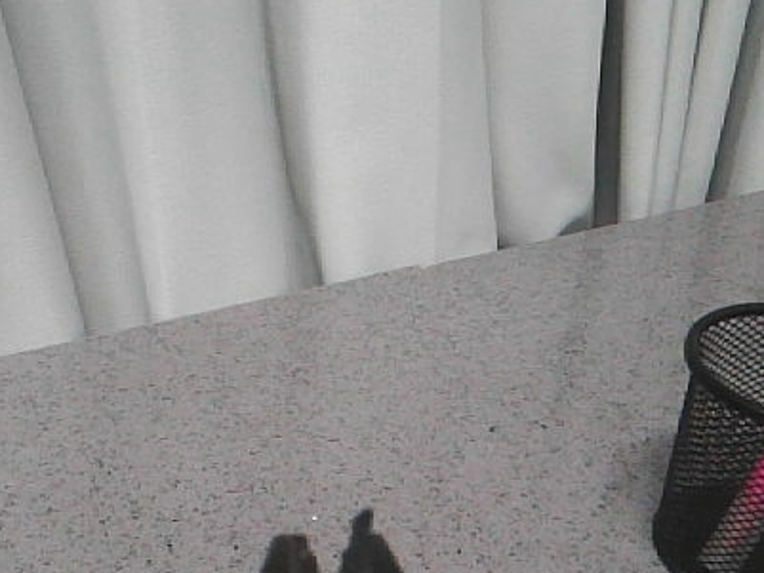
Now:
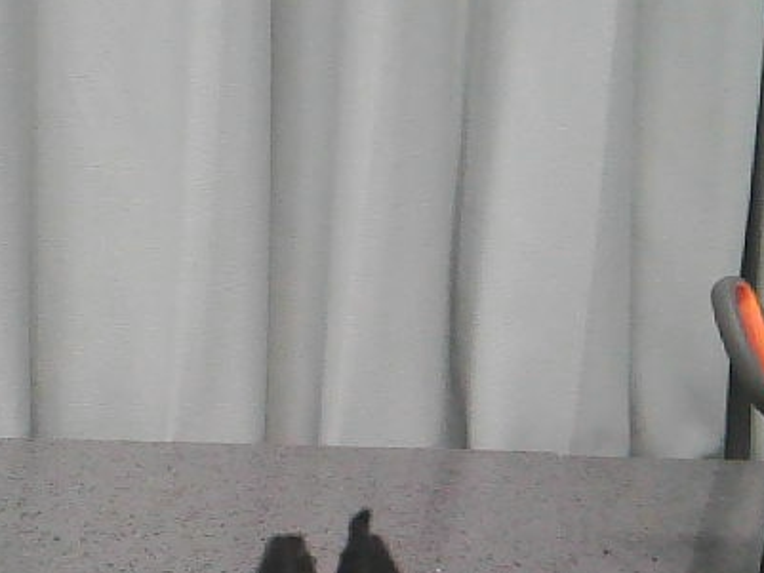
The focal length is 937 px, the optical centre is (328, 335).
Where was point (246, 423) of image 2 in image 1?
[56, 318]
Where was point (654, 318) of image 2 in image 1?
[513, 83]
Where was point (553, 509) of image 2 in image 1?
[428, 367]
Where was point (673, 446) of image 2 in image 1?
[541, 214]
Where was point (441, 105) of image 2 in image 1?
out of view
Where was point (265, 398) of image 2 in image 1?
[73, 282]
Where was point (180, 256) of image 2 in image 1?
out of view
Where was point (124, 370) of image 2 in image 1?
out of view
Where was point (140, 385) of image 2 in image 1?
out of view
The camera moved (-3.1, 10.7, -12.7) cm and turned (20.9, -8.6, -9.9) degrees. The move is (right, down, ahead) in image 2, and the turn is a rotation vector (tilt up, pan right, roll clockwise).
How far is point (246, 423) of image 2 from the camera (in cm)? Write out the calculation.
Match in image 1: (56, 318)
Lens distortion: small
Without the rotation = (56, 318) rotated by (-20.9, 8.6, 9.9) degrees = (171, 630)
Disparity in y = 630 - 423 = 207 px
Pixels from centre = 630 - 335 = 295 px
Depth = (focal length × move down - pixels from centre × move ahead) / disparity = (937 × 10.7 - 295 × (-12.7)) / 207 = (10025.9 - (-3746.5)) / 207 = 13772.4 / 207 = 66.5 cm
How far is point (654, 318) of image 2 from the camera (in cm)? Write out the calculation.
Match in image 1: (513, 83)
Lens distortion: small
Without the rotation = (513, 83) rotated by (-20.9, 8.6, 9.9) degrees = (671, 475)
Disparity in y = 475 - 318 = 157 px
Pixels from centre = 475 - 335 = 140 px
Depth = (focal length × move down - pixels from centre × move ahead) / disparity = (937 × 10.7 - 140 × (-12.7)) / 157 = (10025.9 - (-1778)) / 157 = 11803.9 / 157 = 75.2 cm
